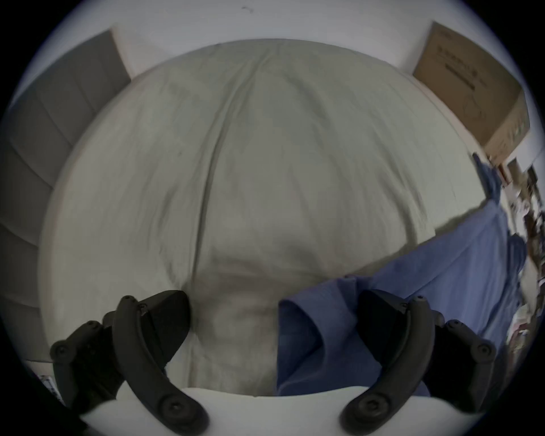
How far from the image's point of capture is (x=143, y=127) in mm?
90

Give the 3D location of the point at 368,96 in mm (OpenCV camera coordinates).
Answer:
(77, -98, 90)

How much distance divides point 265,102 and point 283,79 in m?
0.03

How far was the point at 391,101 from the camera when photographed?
89mm

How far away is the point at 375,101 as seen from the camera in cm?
8.9

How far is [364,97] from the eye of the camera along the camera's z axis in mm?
90

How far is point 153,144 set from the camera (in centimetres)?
8.6

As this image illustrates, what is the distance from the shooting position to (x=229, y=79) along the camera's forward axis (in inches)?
3.94

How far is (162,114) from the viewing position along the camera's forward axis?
94 mm

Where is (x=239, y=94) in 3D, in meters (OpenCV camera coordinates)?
(-0.024, -0.088, 0.091)

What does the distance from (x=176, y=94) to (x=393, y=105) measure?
0.20 meters

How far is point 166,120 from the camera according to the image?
0.299ft

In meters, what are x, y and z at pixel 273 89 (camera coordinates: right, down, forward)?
(0.000, -0.093, 0.092)

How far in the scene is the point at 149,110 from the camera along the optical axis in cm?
10.1
